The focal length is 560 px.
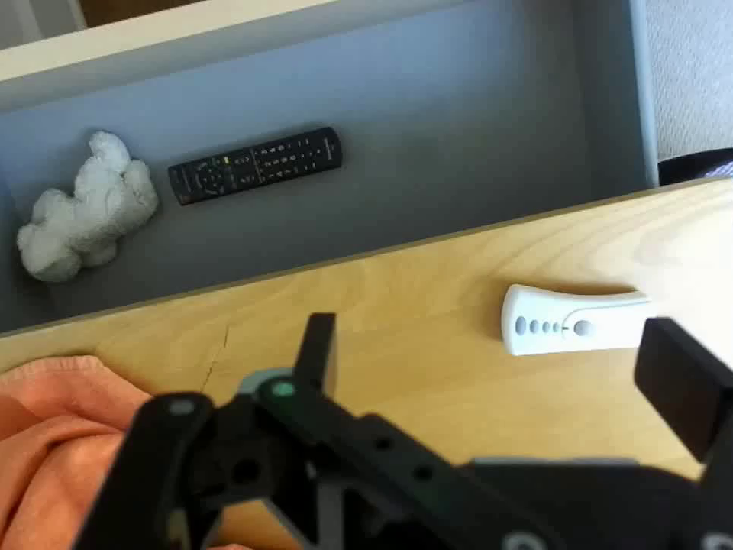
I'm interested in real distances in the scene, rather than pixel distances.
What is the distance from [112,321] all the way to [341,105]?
36.2 centimetres

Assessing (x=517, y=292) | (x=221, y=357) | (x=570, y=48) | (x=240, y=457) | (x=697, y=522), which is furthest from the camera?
(x=570, y=48)

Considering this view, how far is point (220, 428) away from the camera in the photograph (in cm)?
11.0

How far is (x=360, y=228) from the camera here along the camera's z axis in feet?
2.40

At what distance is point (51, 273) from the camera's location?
0.71 metres

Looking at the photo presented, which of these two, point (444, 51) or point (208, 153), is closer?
point (444, 51)

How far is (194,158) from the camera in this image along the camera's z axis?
0.71 meters

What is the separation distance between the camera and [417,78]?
675mm

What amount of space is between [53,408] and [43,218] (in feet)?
0.88

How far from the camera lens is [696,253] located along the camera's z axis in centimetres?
49.0

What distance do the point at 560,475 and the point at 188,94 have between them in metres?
0.69

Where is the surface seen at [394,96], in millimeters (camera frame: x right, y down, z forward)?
(34, -217, 681)

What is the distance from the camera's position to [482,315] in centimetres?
51.0

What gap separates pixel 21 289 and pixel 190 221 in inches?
8.75

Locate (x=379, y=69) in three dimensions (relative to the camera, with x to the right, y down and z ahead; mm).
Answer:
(15, -247, 673)

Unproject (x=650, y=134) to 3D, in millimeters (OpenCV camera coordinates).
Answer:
(291, -143, 567)

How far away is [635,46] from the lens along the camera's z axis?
545 mm

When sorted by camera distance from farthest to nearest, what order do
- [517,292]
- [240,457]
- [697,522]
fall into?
[517,292], [240,457], [697,522]

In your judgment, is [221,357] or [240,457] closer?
[240,457]

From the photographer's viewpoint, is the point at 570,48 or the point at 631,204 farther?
the point at 570,48

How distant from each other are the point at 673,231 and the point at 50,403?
1.937ft

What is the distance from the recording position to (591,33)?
2.024 feet

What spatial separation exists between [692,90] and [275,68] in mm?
608
